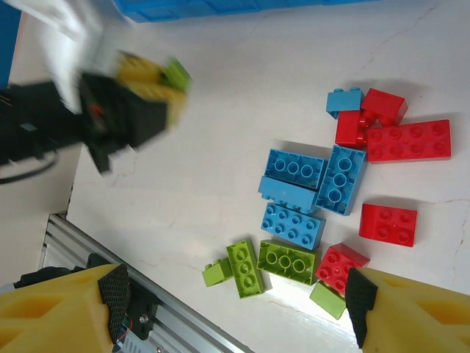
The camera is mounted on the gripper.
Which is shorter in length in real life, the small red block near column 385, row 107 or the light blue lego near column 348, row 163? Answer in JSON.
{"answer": "small red block"}
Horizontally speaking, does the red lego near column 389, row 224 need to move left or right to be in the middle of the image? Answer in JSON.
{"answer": "left"}
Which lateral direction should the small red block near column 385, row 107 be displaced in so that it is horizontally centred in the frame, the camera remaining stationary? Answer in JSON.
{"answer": "left"}
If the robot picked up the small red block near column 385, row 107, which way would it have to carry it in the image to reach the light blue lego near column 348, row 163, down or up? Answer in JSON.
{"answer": "down"}
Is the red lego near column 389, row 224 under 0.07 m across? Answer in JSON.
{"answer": true}
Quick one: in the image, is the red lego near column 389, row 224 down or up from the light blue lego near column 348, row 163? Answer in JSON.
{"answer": "down"}
